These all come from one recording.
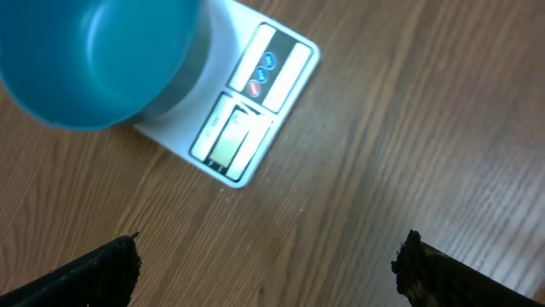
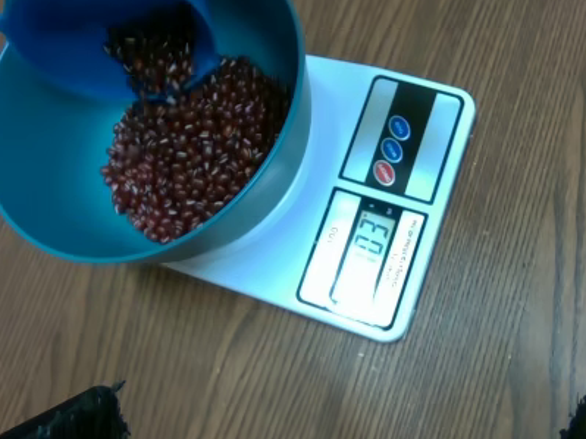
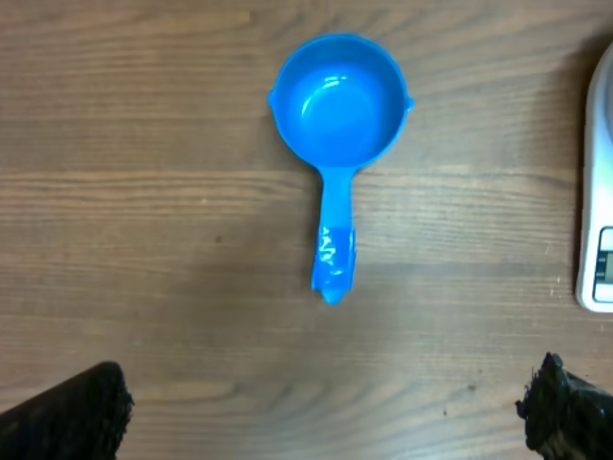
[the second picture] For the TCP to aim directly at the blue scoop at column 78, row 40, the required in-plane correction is 149 millimeters to the left and 60 millimeters up.
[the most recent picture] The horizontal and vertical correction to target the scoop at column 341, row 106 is 4 millimeters to the right and 20 millimeters up.
